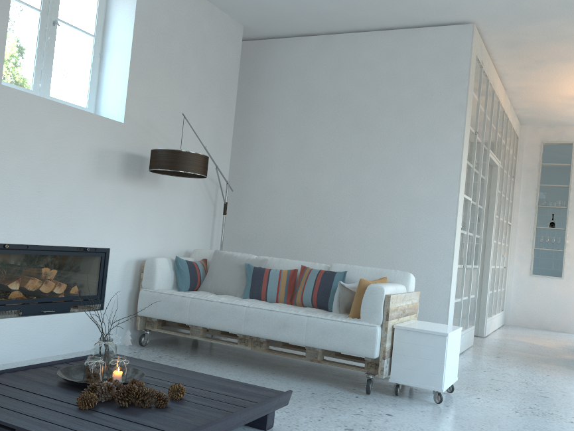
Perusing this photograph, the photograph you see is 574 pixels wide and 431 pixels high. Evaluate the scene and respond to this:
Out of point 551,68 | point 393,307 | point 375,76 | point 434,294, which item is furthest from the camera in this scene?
point 551,68

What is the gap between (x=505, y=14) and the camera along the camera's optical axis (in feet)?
17.5

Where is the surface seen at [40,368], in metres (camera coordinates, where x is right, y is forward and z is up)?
(-1.32, 3.15, -0.82)

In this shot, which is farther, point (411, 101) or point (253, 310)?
point (411, 101)

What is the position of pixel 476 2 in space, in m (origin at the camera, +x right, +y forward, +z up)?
(1.65, 5.15, 1.86)

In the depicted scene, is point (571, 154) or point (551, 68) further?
point (571, 154)

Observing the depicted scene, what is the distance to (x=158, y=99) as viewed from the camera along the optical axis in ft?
17.0

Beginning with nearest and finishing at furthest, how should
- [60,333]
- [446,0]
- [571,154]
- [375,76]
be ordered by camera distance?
[60,333] < [446,0] < [375,76] < [571,154]

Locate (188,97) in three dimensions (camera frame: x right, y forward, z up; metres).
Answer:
(-0.92, 5.55, 1.11)

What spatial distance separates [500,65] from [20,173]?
206 inches

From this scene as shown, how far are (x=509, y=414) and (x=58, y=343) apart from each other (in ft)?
10.6

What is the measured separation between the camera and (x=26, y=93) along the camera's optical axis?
400cm

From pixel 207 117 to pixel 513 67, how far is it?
11.7ft

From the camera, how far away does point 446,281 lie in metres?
5.45

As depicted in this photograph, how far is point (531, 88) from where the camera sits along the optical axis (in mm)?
7477

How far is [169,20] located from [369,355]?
11.0 feet

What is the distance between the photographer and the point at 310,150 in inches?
244

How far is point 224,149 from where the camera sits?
6135 mm

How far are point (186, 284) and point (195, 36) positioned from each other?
2.33m

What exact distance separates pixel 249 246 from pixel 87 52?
8.56 ft

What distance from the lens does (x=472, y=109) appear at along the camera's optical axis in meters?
5.82

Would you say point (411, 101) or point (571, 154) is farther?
point (571, 154)

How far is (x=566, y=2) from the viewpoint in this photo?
4.97 m
